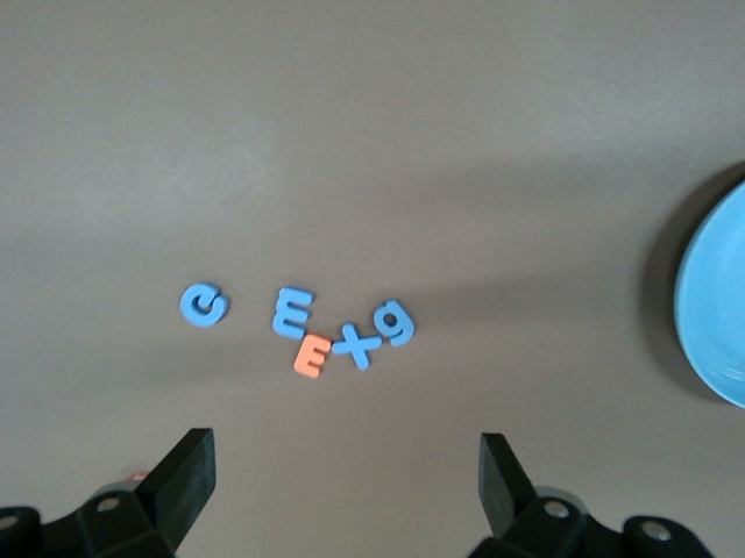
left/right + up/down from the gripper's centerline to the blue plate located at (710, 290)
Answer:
25.9 cm to the right, then 4.3 cm up
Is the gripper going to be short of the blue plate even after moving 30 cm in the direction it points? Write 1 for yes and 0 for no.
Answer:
0
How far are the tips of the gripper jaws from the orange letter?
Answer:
18.3 cm
